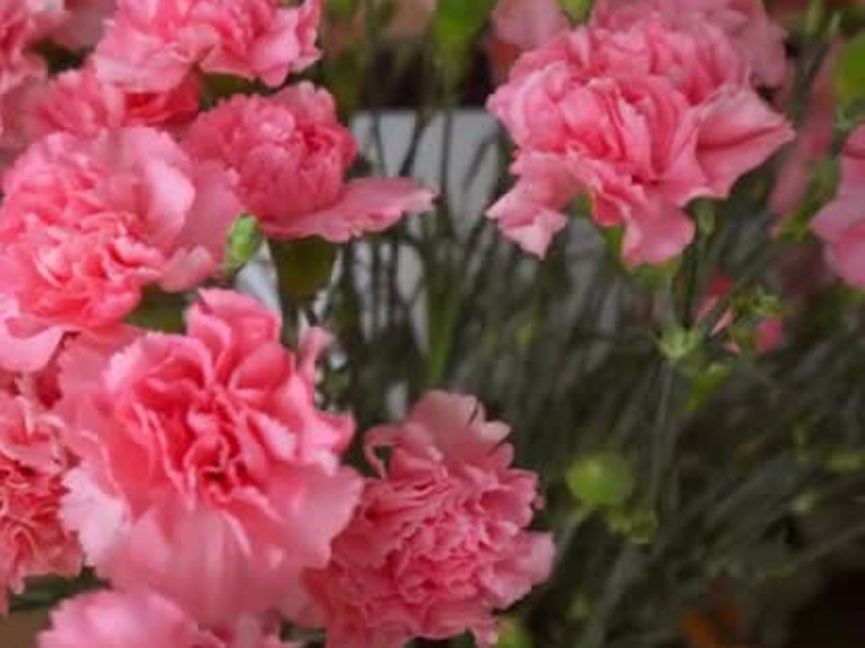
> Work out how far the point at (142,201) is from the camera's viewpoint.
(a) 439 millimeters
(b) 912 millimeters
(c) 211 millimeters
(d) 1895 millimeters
a
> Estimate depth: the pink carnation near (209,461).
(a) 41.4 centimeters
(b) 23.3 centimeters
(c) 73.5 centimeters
a
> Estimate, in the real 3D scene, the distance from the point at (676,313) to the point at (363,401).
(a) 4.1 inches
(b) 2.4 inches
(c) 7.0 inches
a
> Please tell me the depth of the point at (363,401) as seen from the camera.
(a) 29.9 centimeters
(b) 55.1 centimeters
b
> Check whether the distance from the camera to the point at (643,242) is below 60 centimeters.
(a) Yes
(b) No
a
